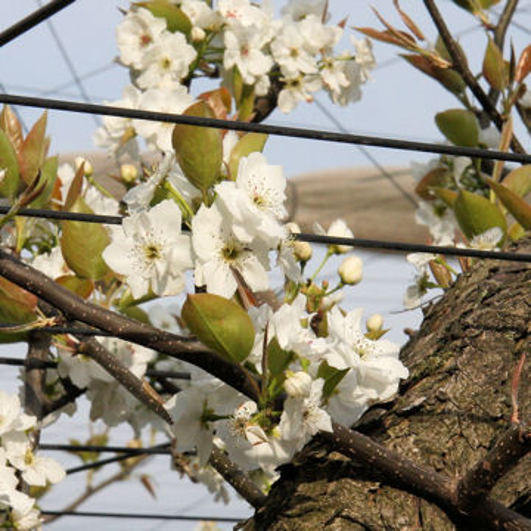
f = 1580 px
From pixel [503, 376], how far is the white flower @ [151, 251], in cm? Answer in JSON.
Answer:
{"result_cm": 18.4}
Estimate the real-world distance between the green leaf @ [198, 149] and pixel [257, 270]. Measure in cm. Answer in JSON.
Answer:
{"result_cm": 5.5}
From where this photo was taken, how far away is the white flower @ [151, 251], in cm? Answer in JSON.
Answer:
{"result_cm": 63.3}
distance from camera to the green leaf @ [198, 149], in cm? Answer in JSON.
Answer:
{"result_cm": 63.7}
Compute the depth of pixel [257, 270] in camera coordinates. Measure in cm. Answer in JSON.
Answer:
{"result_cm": 62.8}
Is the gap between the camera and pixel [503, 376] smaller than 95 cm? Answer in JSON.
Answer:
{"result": true}
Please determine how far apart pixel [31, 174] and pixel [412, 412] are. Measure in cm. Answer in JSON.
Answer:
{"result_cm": 22.6}
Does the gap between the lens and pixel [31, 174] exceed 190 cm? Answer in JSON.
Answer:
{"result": false}
